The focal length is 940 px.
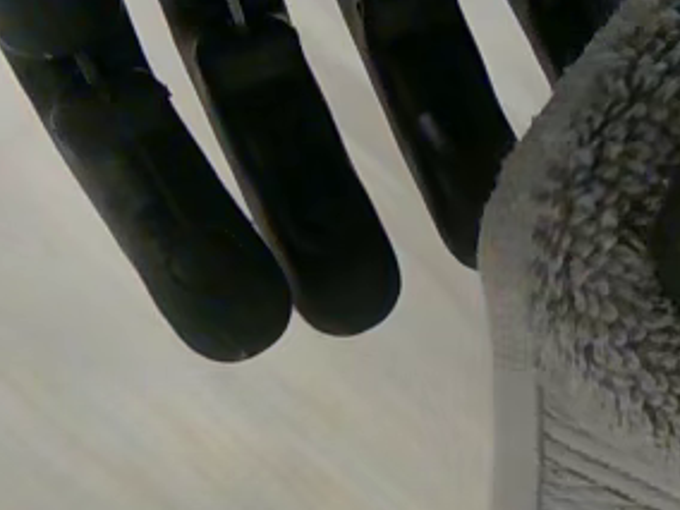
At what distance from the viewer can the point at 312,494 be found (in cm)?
48.6

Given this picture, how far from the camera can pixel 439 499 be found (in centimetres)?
48.6

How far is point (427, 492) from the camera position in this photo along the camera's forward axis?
0.487 m

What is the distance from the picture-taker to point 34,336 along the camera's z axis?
1.656 feet

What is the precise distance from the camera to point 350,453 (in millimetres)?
494

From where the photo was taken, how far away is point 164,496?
48.6 centimetres

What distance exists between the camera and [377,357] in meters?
0.508

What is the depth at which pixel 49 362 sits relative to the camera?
50.1 centimetres

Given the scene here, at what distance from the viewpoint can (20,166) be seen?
0.531 m
